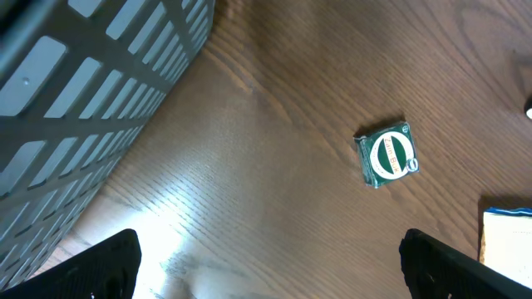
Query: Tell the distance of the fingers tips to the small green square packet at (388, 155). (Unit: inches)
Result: Measured from the fingertips, the small green square packet at (388, 155) is 10.4 inches away.
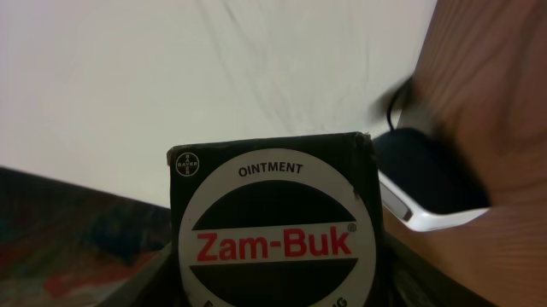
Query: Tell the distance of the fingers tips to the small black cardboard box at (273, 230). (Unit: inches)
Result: Measured from the fingertips, the small black cardboard box at (273, 230) is 0.9 inches away.
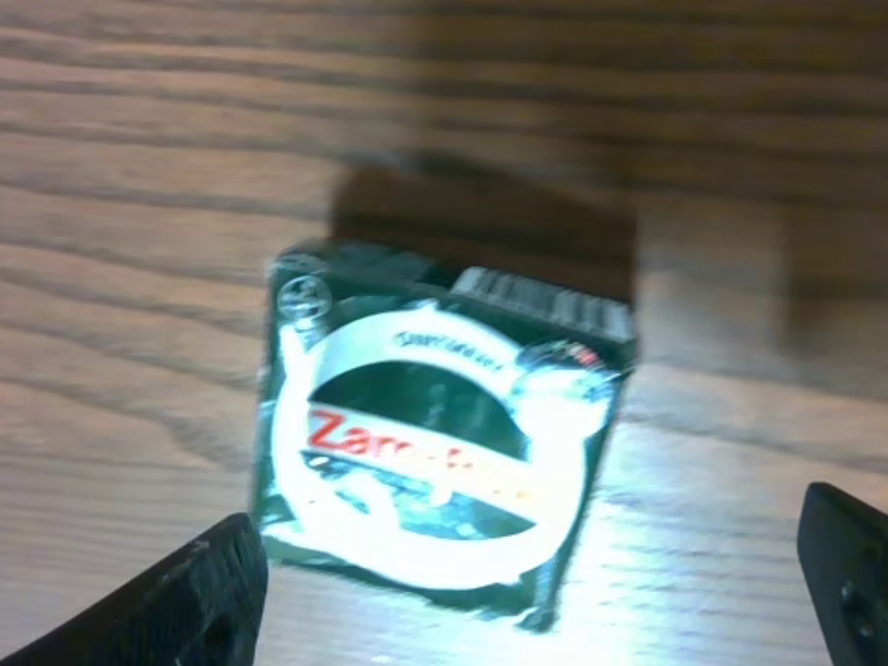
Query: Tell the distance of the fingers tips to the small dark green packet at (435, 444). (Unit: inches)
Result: Measured from the fingertips, the small dark green packet at (435, 444) is 0.8 inches away.
